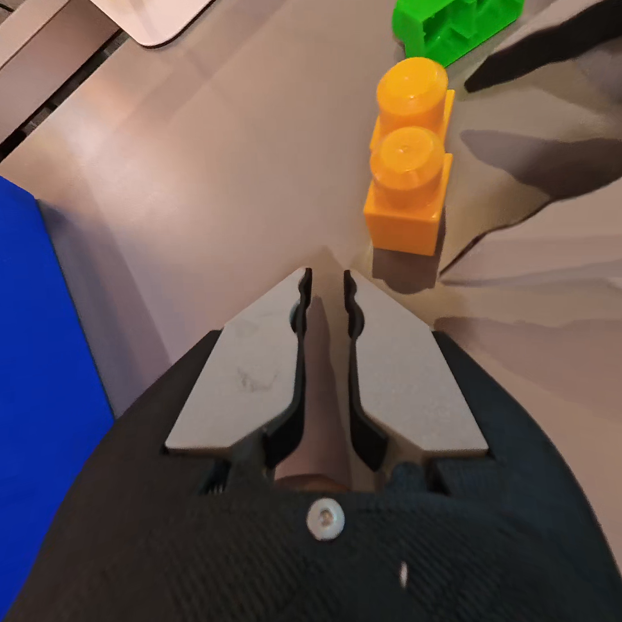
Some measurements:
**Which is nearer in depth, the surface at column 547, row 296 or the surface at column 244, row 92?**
surface at column 547, row 296

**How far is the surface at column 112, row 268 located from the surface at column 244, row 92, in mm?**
151

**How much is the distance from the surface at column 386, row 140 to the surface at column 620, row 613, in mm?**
127

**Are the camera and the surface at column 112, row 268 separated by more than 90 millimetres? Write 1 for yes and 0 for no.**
1

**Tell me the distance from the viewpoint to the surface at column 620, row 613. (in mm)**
43

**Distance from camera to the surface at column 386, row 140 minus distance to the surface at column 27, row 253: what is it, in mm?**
-99

